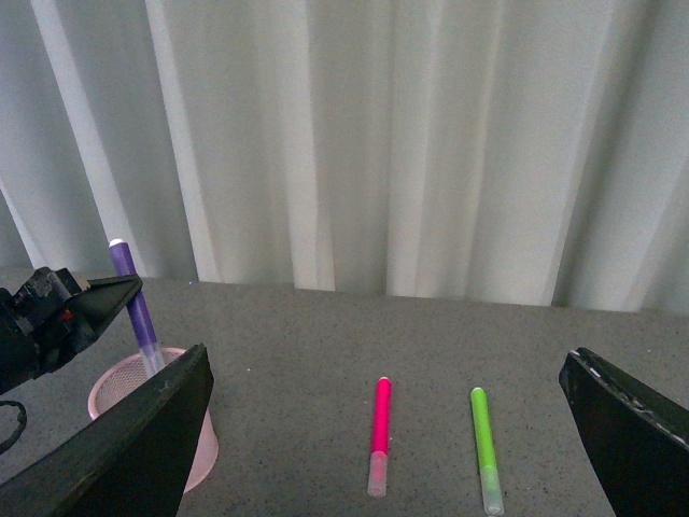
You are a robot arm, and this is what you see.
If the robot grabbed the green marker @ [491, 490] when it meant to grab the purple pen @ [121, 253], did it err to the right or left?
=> Right
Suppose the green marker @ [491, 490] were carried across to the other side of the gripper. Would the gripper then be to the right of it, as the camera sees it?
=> Yes
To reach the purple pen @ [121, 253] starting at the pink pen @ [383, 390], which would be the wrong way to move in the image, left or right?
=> Right
